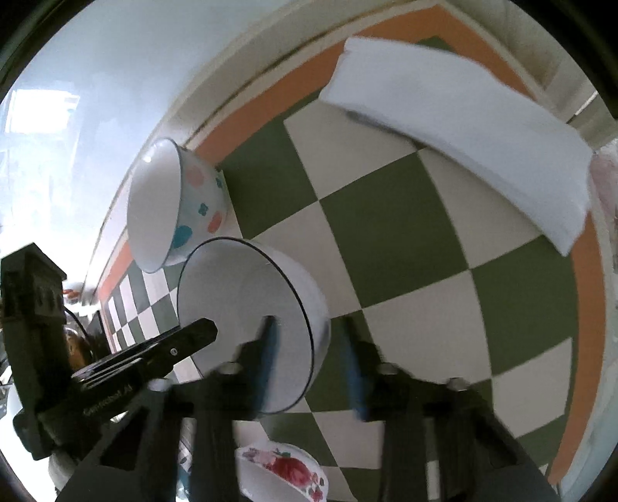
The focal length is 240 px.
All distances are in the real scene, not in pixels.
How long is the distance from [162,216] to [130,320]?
0.332m

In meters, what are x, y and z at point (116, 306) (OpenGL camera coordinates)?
(-0.422, -0.095, -0.392)

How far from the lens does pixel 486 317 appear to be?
111 millimetres

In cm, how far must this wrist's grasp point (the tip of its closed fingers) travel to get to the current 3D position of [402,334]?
5.9

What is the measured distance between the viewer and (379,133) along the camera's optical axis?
13.1 centimetres

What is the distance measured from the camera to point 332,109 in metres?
0.143

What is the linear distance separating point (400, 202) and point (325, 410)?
166mm

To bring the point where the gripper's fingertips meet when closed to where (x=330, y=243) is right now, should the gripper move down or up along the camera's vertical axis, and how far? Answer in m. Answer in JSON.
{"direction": "up", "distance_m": 0.049}

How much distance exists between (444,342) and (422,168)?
0.348ft

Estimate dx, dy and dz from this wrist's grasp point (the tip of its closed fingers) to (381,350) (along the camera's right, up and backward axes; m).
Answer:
(0.047, -0.021, -0.015)

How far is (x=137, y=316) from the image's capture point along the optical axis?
0.324m

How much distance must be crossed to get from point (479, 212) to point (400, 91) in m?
0.085

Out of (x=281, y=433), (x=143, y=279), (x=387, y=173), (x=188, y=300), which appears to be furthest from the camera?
(x=143, y=279)

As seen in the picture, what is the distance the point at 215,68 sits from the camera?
0.150 meters

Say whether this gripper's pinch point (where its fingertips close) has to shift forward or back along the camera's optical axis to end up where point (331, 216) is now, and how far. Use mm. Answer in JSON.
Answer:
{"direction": "forward", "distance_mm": 24}

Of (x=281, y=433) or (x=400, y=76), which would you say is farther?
(x=281, y=433)

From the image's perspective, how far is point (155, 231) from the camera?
0.161 metres

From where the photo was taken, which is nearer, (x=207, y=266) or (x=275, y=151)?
(x=207, y=266)

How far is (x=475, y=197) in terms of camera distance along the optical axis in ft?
0.358

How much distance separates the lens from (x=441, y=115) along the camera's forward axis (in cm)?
10.0

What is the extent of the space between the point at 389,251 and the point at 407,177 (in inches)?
1.83

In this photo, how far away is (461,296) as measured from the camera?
0.119m

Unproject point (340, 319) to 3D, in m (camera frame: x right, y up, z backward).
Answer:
(0.021, -0.038, -0.156)

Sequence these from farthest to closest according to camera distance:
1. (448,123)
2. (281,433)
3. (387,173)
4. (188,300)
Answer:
(281,433) → (188,300) → (387,173) → (448,123)

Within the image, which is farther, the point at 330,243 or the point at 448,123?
the point at 330,243

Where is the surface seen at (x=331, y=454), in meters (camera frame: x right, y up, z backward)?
(0.022, -0.180, -0.170)

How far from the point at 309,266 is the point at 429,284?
0.263ft
